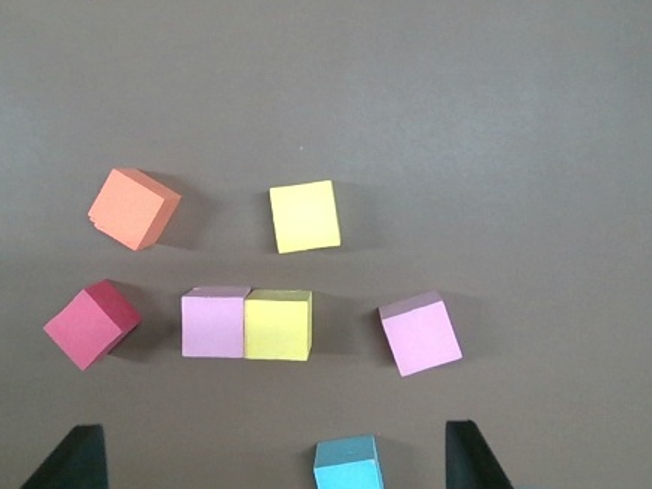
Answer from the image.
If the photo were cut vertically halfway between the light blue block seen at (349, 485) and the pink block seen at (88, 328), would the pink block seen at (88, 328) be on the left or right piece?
left
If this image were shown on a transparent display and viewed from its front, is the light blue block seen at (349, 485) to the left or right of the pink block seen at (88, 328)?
right
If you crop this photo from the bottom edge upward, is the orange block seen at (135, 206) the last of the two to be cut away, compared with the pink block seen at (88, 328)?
yes
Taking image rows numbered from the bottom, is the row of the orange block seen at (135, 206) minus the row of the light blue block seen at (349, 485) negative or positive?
positive
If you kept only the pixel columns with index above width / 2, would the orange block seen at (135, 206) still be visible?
no
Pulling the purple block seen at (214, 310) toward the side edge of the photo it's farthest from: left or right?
right
